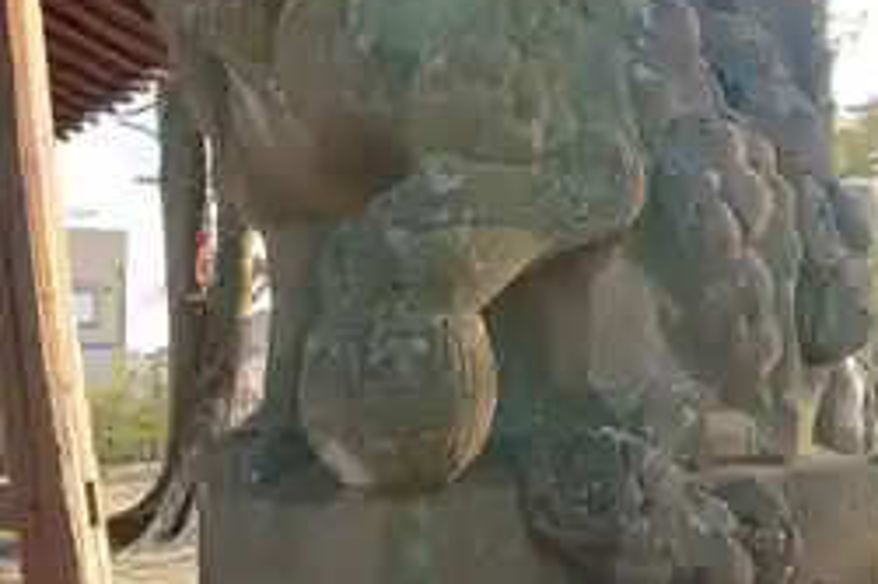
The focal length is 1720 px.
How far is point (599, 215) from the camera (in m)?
1.582
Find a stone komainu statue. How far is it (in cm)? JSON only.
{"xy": [480, 99], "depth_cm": 155.8}
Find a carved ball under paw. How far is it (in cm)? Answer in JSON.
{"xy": [400, 400], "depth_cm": 141.0}
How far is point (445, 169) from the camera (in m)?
1.534
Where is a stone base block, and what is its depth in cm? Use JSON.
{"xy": [473, 578], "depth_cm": 146.3}
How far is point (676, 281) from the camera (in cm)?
170.2
